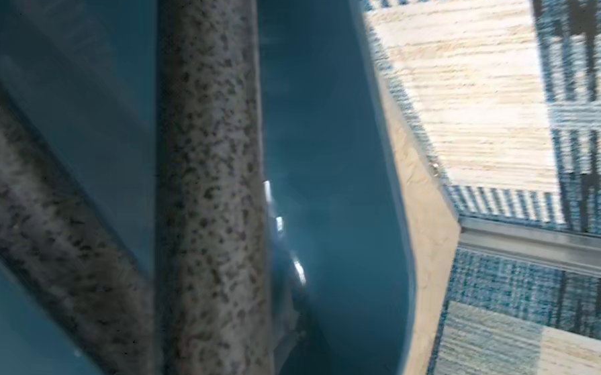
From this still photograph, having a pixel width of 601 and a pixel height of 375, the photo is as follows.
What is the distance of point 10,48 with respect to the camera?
144mm

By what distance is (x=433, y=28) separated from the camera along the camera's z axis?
1.006 feet

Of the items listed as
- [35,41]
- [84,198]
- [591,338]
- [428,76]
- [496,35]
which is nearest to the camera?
[84,198]

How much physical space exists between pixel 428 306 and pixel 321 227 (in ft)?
0.857

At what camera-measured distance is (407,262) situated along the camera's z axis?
227 mm

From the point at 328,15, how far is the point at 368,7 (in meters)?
0.157

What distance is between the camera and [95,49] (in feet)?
0.535

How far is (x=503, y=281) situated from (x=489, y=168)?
0.567ft

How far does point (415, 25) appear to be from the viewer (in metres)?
0.310

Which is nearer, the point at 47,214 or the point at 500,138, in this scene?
the point at 47,214

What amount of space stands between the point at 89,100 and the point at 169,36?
9.6cm

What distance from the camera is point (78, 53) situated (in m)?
0.159

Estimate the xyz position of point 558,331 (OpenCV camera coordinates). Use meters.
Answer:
(0.292, 0.151, 0.495)

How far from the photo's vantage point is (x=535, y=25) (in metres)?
0.276

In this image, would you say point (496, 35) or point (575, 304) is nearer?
point (496, 35)

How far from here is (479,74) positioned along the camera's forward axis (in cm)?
33.3

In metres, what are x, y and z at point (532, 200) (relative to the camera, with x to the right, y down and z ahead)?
(0.255, 0.013, 0.477)
